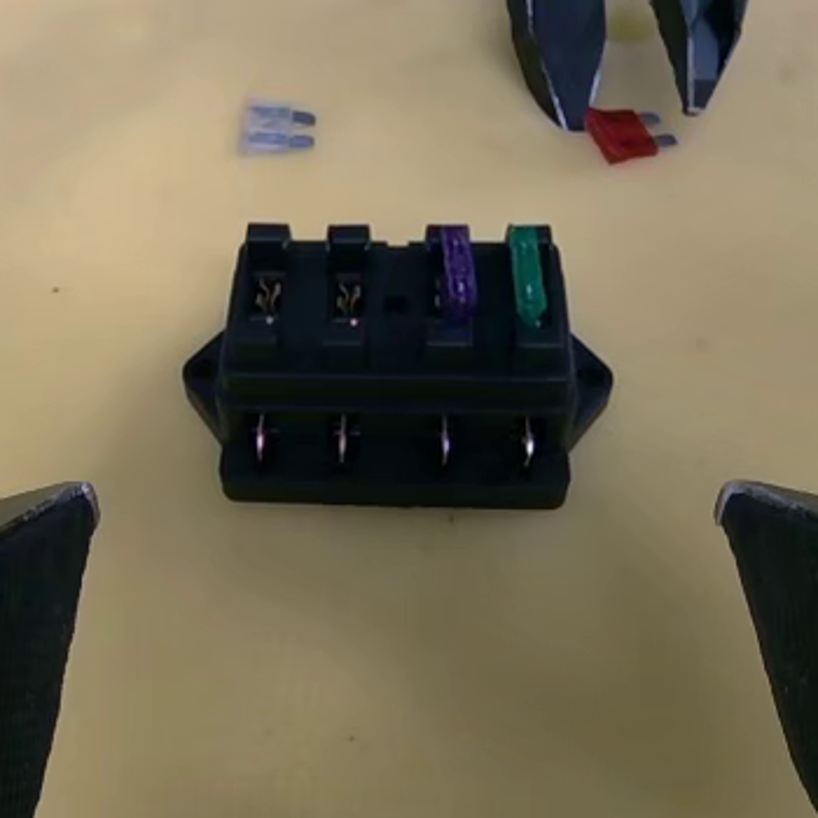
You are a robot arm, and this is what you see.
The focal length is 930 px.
Which is further into the scene, the greyish-tan fuse at 272,125 or the fuse box?
(A) the fuse box
(B) the greyish-tan fuse
Answer: B
Width of the fuse box please.
(A) 189 millimeters
(B) 49 millimeters
(C) 76 millimeters
(D) 120 millimeters
Answer: B
Find the depth of the purple fuse at 456,269.
(A) 160 millimeters
(B) 113 millimeters
(C) 80 millimeters
(D) 227 millimeters
Answer: A
Estimate the actual length of the fuse box.
(A) 84 millimeters
(B) 39 millimeters
Answer: A
